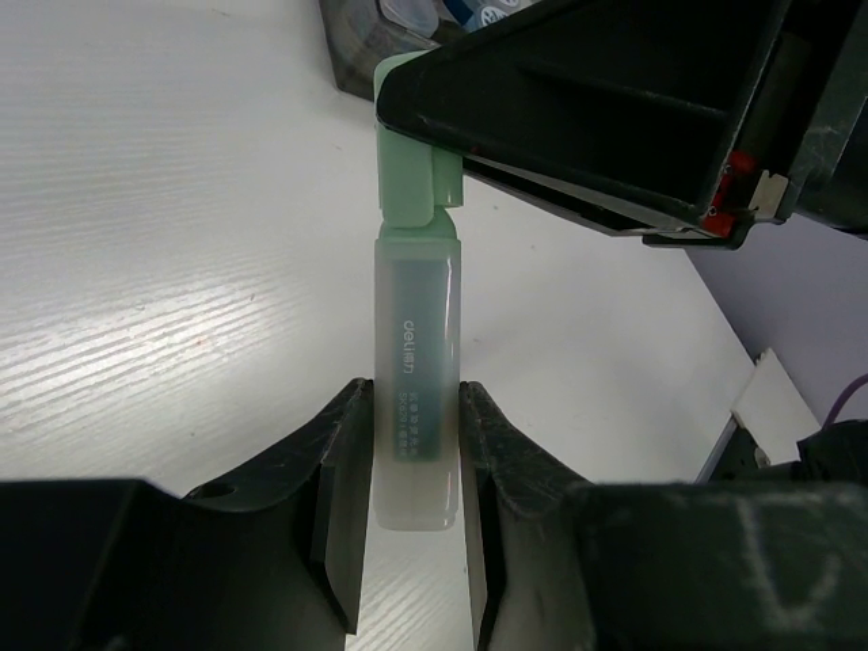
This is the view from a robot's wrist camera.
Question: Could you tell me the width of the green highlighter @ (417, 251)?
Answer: 22 millimetres

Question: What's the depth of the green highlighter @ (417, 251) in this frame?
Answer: 136 millimetres

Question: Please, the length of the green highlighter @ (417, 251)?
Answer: 100 millimetres

